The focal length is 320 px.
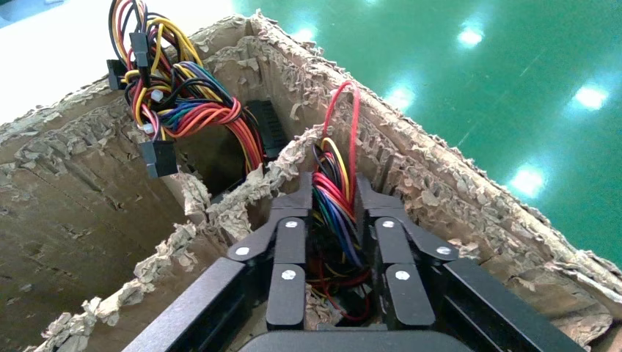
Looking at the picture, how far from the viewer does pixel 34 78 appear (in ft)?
1.89

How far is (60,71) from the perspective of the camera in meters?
0.58

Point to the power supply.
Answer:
(338, 220)

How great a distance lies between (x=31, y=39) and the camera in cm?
62.7
